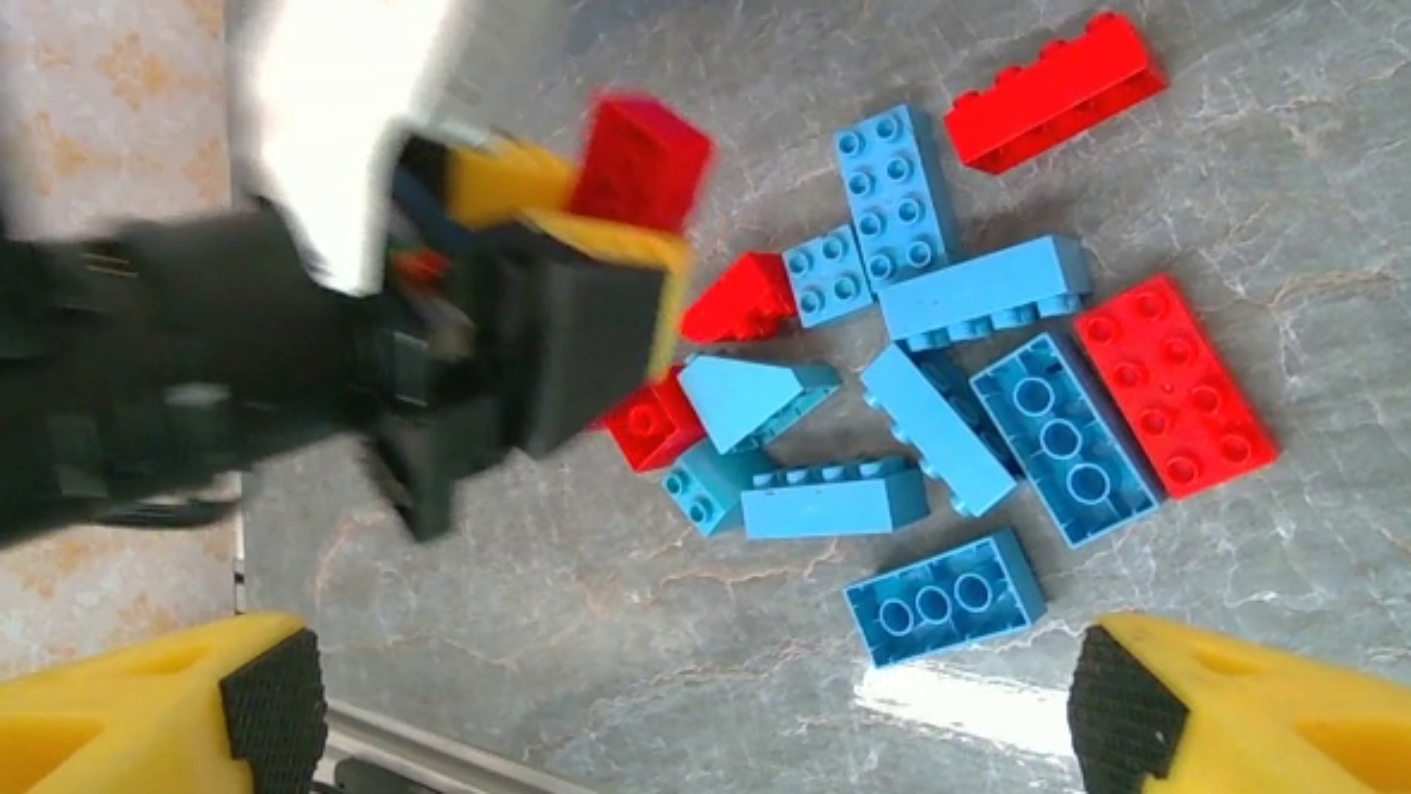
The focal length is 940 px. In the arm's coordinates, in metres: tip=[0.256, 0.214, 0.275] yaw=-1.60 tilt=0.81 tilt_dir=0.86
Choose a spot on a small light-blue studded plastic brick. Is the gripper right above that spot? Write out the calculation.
Small light-blue studded plastic brick: at (1060, 429)
Spot straight below the gripper: (1202, 433)
Error right in the picture ≈ -0.042 m
Error up in the picture ≈ -0.001 m
Picture right, in the arm's axes = (cos(yaw), sin(yaw)) = (cos(-1.60), sin(-1.60)) = (-0.029, -1.000)
Picture up, in the arm's axes = (-sin(yaw), cos(yaw)) = (1.000, -0.029)
Move = error right * picture right + error up * picture up = -0.042 * (-0.029, -1.000) + (-0.001) * (1.000, -0.029) = (0.000, 0.042) m
Goal = tip + move = (0.256, 0.214) + (0.000, 0.042) = (0.256, 0.256) m
Length of the move = sqrt(0.000^2 + 0.042^2) = 0.042 m
Lined up (within 0.02 m)? 0.042 >= 0.02, so no
